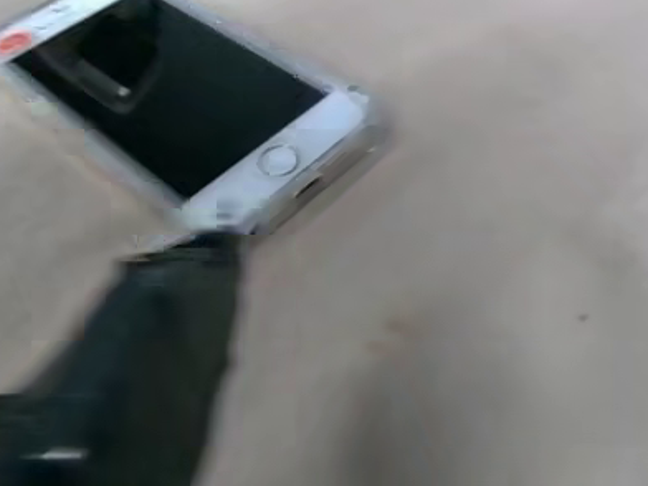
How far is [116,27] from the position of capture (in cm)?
20.3

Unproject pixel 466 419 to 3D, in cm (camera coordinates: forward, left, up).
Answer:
(11.0, -2.4, -3.0)

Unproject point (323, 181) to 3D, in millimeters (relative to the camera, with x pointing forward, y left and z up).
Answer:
(154, 0, 15)

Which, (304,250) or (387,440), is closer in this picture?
(387,440)

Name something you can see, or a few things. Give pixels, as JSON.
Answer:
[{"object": "smartphone", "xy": [179, 109]}, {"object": "clear plastic phone case", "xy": [344, 142]}]

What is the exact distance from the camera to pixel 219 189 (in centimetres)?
15.6

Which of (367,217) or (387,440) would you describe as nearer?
(387,440)

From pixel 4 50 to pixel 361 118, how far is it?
0.386ft

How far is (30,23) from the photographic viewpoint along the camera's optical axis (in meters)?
0.210

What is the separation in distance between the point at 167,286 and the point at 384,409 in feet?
0.172

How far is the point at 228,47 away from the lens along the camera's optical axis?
0.188m

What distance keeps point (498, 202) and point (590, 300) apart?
32mm

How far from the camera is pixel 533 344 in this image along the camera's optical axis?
0.381 feet

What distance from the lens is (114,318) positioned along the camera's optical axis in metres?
0.072

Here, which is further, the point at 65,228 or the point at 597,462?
the point at 65,228

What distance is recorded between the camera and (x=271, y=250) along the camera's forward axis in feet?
0.475

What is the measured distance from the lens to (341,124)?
162 mm

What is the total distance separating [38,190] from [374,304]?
0.300 feet
